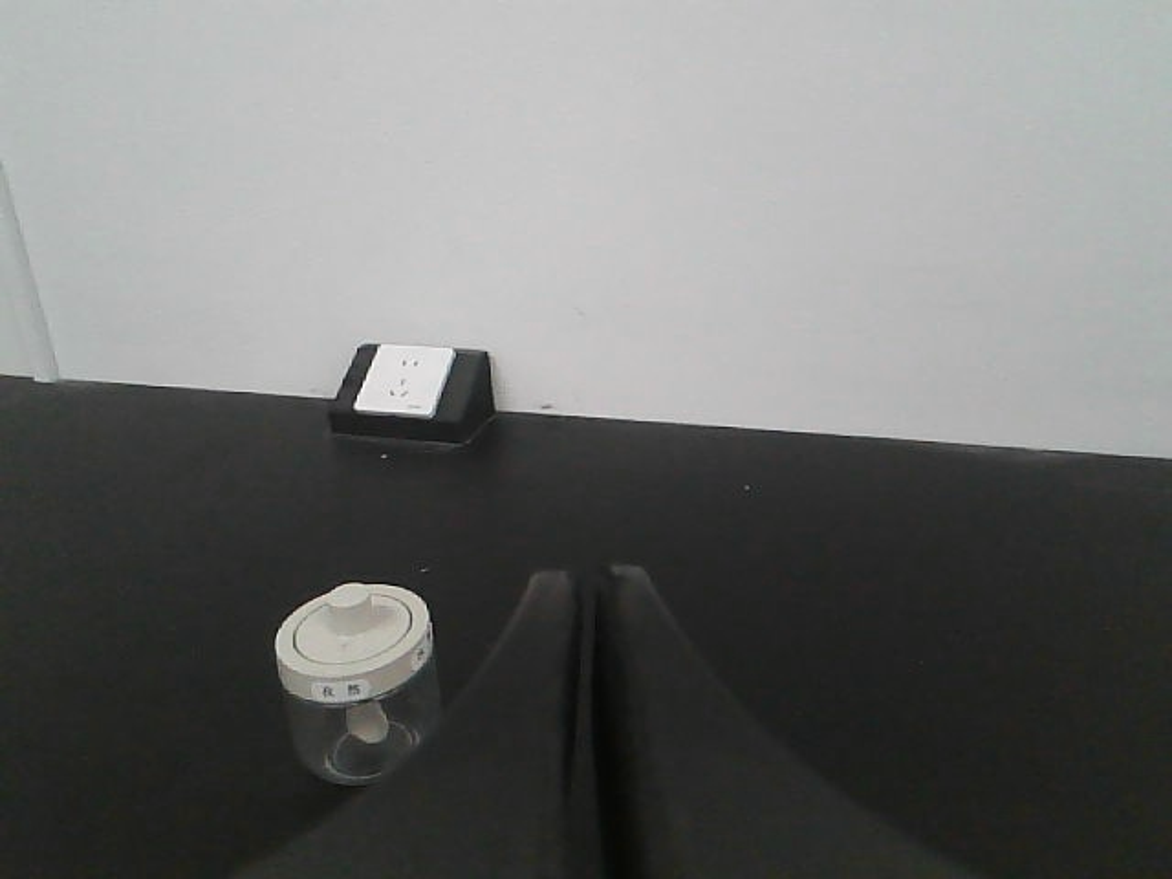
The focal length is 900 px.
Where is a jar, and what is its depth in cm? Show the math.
Position in the image: (356, 651)
Endpoints: (285, 693), (434, 672)
Apparent size = sqrt((434 - 285)**2 + (693 - 672)**2) = 150 px
True size ~ 7.4 cm
Depth = focal length * true size / apparent size = 900 * 7.4 / 150 = 44.4 cm
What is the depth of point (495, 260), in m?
0.895
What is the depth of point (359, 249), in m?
0.932
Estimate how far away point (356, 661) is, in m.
0.450
